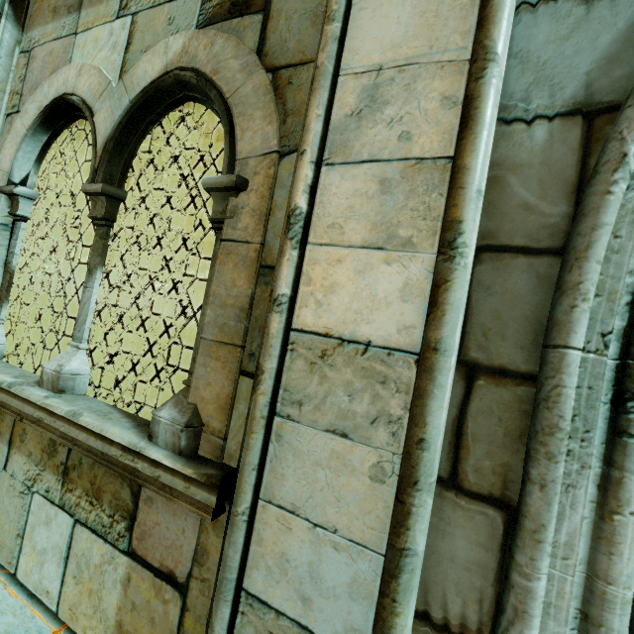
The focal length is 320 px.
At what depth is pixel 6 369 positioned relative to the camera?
2010 millimetres

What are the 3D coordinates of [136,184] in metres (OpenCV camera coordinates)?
(-1.08, -0.79, 1.89)

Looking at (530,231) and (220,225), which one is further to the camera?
(220,225)

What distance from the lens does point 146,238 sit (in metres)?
10.2

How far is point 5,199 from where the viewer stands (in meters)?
2.24

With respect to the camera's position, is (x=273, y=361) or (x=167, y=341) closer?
(x=273, y=361)

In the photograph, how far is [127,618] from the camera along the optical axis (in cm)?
140

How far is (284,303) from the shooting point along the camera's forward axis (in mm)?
1052

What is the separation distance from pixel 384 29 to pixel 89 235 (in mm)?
10901

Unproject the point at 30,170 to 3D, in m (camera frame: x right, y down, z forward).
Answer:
(-2.03, -1.03, 2.24)

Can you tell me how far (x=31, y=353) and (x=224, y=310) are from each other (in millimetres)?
1961

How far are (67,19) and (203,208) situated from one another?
1108 cm

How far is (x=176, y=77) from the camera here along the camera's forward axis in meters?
1.64

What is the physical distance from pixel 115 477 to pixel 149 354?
300 inches

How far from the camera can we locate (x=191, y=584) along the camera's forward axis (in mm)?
1292

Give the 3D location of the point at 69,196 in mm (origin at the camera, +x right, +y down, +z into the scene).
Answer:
(-1954, -951, 2506)

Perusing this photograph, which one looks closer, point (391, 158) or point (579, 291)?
point (579, 291)

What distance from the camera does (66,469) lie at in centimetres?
167

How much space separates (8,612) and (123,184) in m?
2.31

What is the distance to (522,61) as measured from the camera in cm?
92

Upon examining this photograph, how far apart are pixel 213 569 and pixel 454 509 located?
1.00 metres

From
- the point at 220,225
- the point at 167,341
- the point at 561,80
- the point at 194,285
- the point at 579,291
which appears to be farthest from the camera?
the point at 194,285

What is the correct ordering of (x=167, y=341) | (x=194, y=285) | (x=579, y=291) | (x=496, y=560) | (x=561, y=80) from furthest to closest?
(x=194, y=285), (x=167, y=341), (x=561, y=80), (x=496, y=560), (x=579, y=291)
